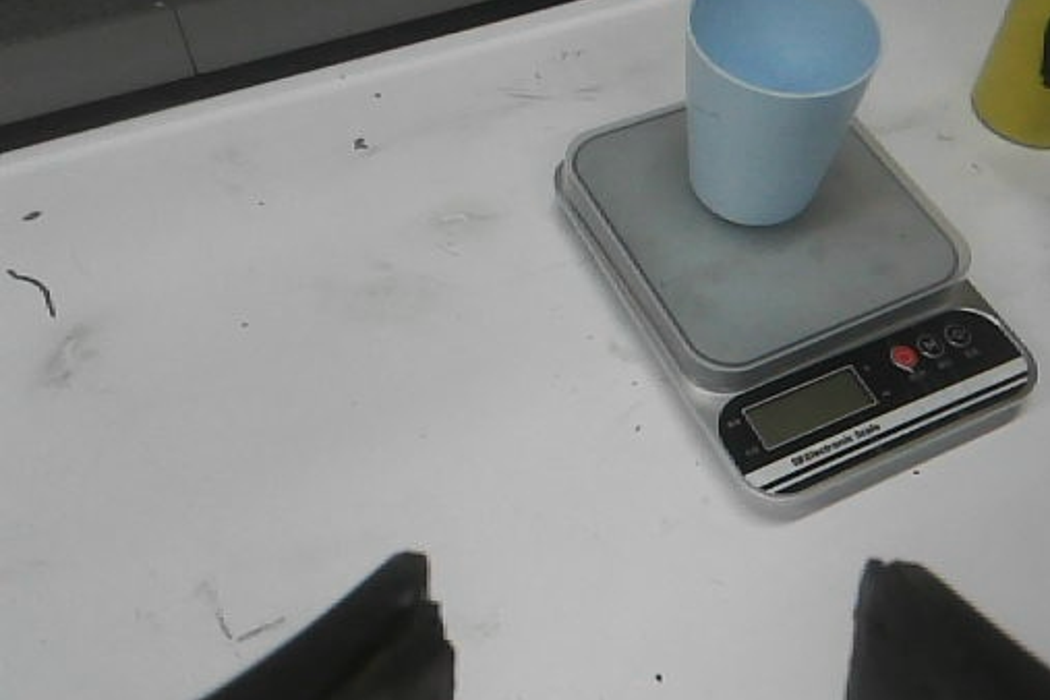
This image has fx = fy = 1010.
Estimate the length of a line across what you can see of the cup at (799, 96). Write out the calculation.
Physical size: about 6.6 cm
Endpoints: (688, 96), (862, 96)
Size in pixels = 862 - 688 = 174 px
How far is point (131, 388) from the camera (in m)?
0.416
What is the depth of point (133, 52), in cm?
48.4
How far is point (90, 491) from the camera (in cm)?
39.0
